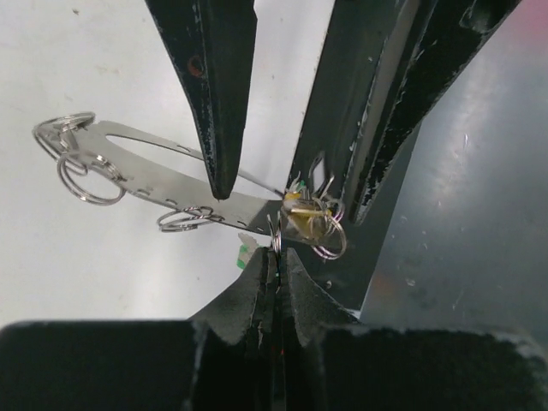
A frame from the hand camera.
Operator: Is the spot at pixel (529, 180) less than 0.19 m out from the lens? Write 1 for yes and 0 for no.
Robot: 0
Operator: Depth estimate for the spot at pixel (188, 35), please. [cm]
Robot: That's 9.2 cm.
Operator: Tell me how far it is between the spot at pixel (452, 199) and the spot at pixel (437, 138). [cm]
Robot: Estimated: 7.5 cm.
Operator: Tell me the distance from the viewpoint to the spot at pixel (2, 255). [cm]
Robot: That's 38.2 cm.
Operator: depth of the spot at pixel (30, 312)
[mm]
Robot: The camera is 398 mm from the spot at pixel (30, 312).
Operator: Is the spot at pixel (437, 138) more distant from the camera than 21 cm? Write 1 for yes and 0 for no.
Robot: 1
